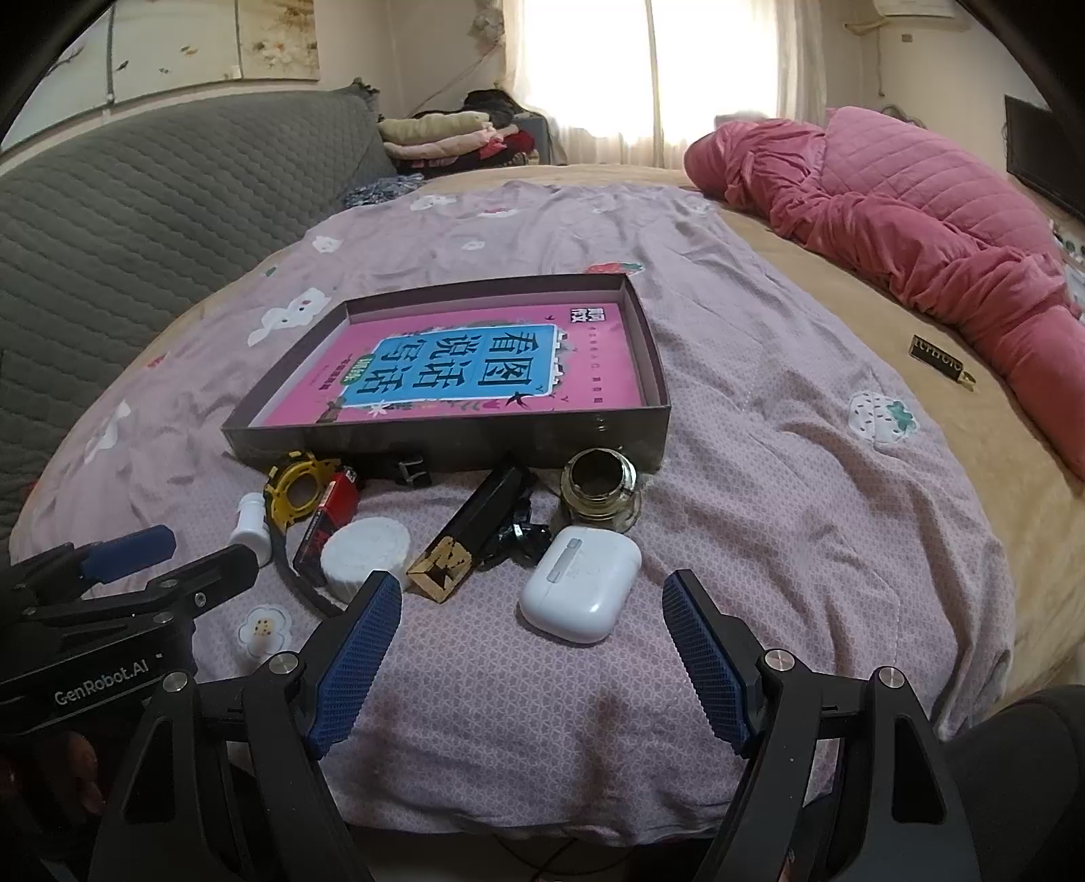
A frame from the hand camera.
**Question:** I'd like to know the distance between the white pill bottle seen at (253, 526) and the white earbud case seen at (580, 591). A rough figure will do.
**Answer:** ~18 cm

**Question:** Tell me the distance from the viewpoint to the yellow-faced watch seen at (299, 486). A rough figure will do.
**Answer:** ~23 cm

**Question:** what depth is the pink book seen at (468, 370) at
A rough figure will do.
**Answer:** ~31 cm

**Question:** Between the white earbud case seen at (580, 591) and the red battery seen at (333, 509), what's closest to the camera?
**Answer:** the white earbud case

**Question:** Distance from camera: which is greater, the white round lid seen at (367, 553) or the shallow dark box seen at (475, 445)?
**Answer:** the shallow dark box

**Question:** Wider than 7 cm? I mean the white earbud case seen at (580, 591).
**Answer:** no

